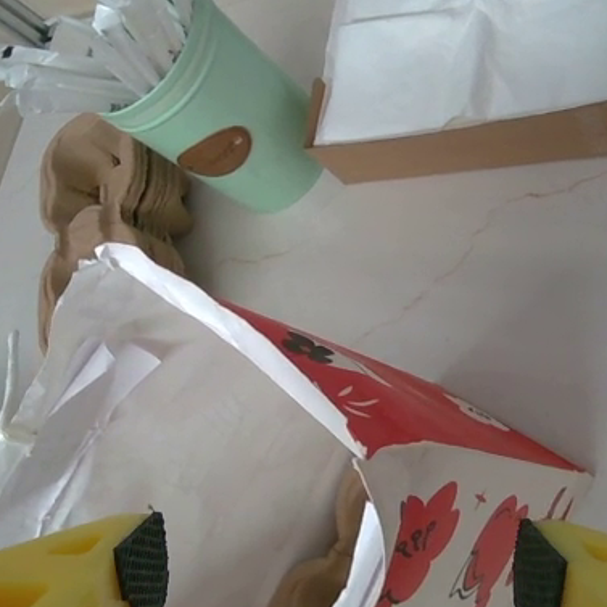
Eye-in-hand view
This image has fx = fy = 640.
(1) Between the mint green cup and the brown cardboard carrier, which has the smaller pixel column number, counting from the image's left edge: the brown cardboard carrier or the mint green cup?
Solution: The mint green cup.
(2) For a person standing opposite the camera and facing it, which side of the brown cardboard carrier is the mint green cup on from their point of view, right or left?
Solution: Right.
